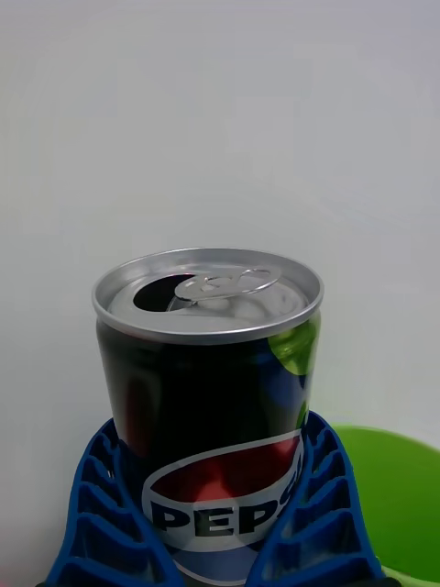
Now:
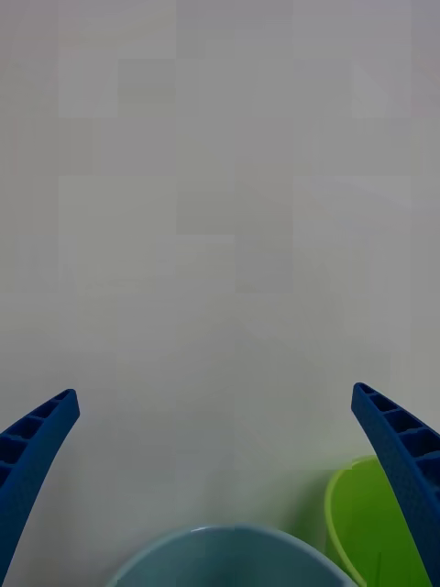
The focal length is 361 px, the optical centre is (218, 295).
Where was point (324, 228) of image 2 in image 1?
[293, 226]
